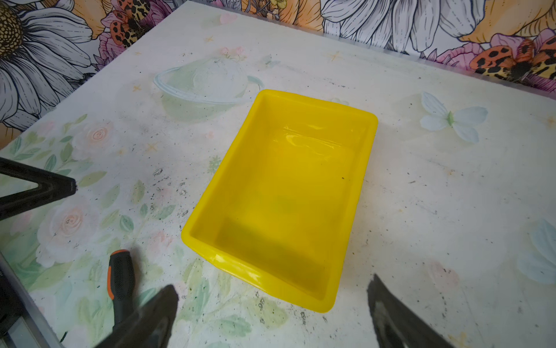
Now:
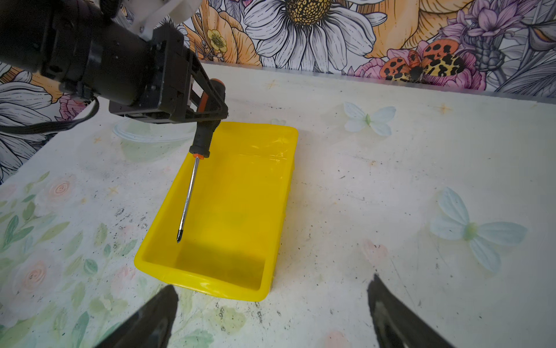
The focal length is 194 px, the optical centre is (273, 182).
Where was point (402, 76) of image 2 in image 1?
[499, 71]
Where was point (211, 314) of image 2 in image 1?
[250, 303]
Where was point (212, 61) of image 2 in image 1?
[265, 17]
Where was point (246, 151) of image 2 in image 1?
[302, 130]
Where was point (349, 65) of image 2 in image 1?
[434, 47]
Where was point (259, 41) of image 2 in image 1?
[328, 0]
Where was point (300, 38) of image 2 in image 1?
[381, 3]
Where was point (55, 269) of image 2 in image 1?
[91, 218]
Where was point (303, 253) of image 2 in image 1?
[357, 259]
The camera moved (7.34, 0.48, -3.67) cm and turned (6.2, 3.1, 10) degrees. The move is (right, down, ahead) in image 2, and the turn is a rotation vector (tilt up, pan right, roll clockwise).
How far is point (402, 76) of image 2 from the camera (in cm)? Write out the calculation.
In image 1: (499, 71)
Lens distortion: small, but non-square pixels can throw off triangulation
Depth by eye ≈ 45.9 cm
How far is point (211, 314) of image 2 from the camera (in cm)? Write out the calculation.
In image 1: (250, 303)
Lens distortion: small, but non-square pixels can throw off triangulation
Depth by eye ≈ 27.5 cm
